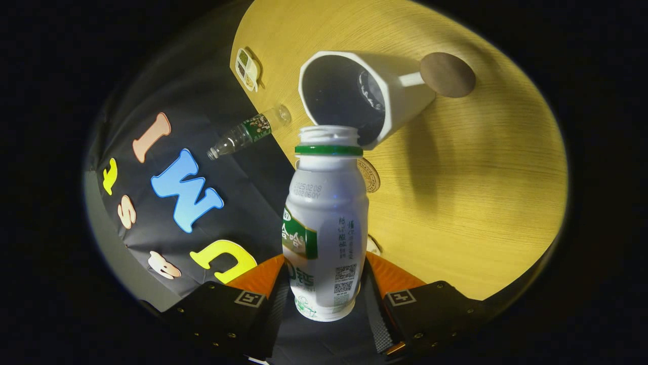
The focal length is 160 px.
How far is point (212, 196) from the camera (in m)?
0.59
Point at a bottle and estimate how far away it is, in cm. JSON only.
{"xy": [327, 202], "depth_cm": 8.1}
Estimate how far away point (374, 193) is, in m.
0.30
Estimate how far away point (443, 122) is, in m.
0.13
